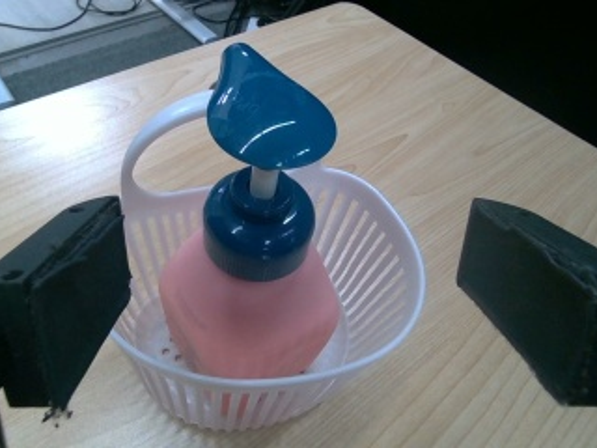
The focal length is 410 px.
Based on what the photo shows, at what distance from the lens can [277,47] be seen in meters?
0.439

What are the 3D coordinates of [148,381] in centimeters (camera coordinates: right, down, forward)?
(-6.5, 6.8, 17.0)

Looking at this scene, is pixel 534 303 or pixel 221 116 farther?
pixel 221 116

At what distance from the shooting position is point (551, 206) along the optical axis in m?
0.351

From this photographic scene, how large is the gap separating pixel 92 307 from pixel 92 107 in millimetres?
319

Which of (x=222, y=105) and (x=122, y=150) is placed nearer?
(x=222, y=105)

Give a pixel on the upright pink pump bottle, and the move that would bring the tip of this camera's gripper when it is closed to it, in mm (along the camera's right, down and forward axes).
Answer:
[250, 308], offset (-18, 28, 29)

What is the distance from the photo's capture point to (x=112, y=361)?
219mm

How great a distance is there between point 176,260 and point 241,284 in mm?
42

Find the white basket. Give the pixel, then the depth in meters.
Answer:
[381, 280], 0.203 meters

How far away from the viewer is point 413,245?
0.182 meters

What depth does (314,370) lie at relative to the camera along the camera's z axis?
0.731 ft

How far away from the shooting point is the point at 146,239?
190 millimetres

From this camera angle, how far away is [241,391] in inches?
5.42

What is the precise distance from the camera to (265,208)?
122mm

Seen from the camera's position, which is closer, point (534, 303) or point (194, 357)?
point (534, 303)

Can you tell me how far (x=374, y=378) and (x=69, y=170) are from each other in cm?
26.0

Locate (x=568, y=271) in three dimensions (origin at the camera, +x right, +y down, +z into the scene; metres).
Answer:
(0.046, 0.008, 0.073)

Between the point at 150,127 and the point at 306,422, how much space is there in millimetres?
171
